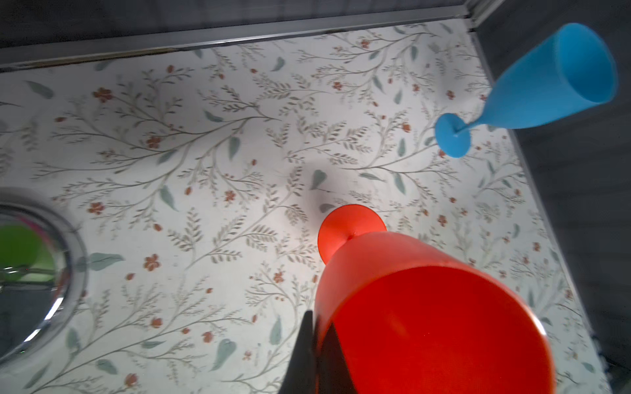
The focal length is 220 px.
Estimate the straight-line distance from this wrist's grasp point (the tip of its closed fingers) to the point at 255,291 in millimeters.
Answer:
199

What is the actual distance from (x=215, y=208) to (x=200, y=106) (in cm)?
12.7

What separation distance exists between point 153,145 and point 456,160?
0.448m

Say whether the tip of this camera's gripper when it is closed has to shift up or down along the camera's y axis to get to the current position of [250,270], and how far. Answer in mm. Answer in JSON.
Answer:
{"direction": "down", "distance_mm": 33}

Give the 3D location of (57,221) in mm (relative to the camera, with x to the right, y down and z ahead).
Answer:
(-269, 23, 230)

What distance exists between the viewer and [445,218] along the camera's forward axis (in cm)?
35.3

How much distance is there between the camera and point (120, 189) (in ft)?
0.827

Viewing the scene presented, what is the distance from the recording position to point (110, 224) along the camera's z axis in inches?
9.65

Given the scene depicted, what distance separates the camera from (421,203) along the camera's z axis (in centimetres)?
34.6

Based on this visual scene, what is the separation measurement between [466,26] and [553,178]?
1.104ft

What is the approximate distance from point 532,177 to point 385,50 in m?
0.405

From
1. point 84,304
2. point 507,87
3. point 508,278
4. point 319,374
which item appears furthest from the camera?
point 508,278

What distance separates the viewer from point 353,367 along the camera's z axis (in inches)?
4.41

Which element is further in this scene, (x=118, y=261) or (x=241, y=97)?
(x=241, y=97)

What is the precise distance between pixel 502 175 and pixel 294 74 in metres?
0.393

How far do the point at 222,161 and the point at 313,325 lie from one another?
0.249 meters

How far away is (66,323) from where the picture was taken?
0.223 metres

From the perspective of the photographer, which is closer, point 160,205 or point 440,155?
point 160,205

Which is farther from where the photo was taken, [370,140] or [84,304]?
[370,140]

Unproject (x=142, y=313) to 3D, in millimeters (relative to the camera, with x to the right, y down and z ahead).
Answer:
(-189, 118, 240)

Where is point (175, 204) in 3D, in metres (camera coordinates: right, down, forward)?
(-0.168, 0.008, 0.263)

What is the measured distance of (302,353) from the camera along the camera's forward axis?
0.070m

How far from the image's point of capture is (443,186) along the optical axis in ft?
1.186

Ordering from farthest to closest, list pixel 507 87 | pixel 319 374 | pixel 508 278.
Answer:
pixel 508 278 > pixel 507 87 > pixel 319 374

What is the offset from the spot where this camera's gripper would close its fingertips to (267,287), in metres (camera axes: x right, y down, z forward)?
(-0.059, 0.054, 0.180)

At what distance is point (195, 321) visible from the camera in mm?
251

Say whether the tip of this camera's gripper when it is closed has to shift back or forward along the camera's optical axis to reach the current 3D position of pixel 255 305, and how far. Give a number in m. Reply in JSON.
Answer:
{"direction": "forward", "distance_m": 0.174}
